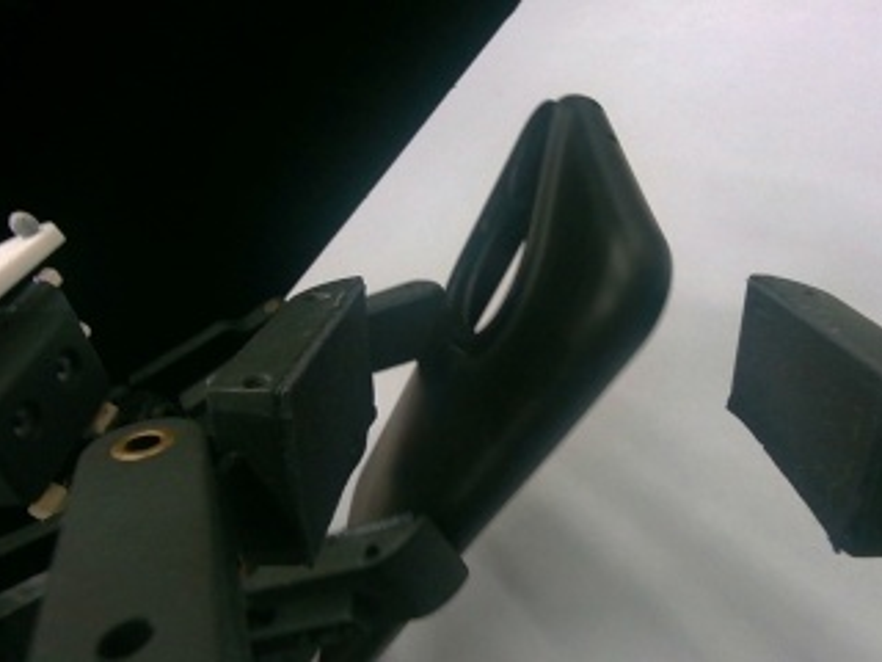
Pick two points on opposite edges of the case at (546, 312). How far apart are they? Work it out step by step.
Real size ≈ 8.1 cm
Opposite edges: (440, 530), (623, 156)
Apparent size = √((623 − 440)² + (530 − 156)²) = 416 px
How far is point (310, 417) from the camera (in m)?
0.08
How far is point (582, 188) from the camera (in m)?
0.11
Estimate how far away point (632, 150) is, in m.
0.33
